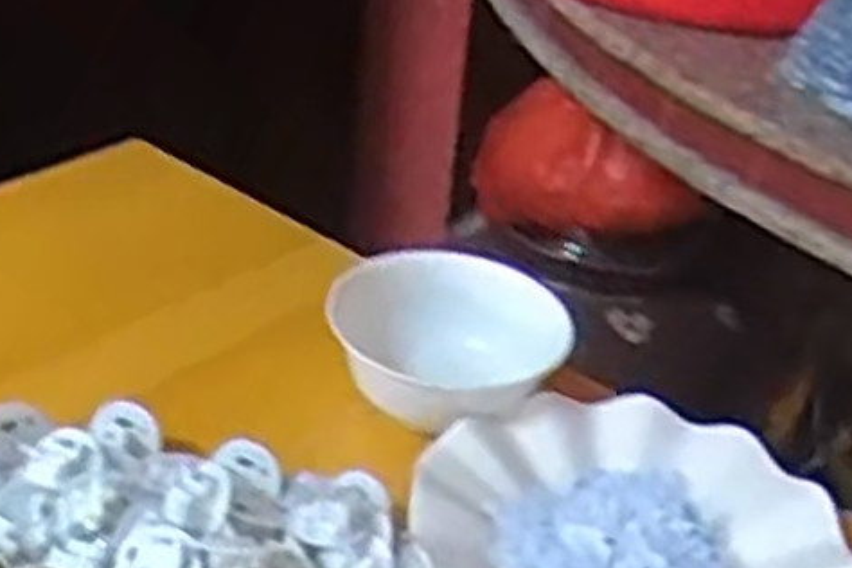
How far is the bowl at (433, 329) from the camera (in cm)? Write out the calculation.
Edge pixels: (328, 325), (574, 325)
True span ≈ 12.1 cm
Span in pixels = 574 - 328 = 246 px
Focal length ≈ 1370 px
Distance = focal length * true span / span in pixels = 1370 * 12.1 / 246 = 67.4 cm
